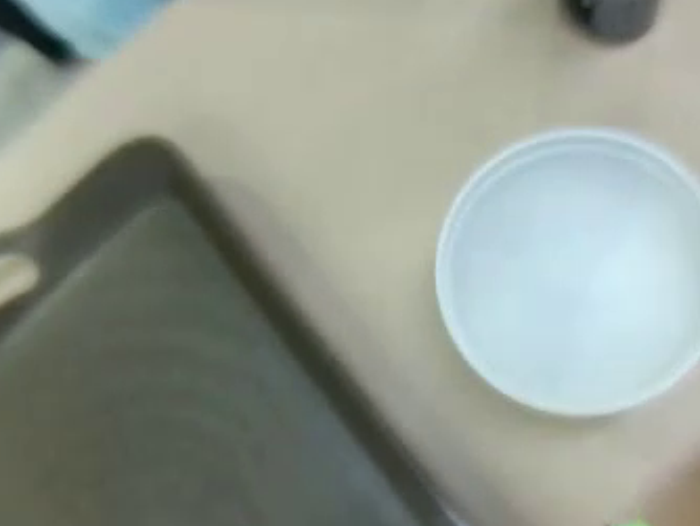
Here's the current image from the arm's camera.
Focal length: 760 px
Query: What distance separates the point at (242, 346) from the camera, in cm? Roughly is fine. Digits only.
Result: 32
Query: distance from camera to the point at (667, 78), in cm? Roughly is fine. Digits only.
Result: 34
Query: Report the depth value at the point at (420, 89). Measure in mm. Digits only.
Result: 348
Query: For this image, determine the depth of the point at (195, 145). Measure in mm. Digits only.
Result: 352
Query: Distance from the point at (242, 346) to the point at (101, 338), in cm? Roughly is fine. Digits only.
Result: 7
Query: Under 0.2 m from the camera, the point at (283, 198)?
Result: no
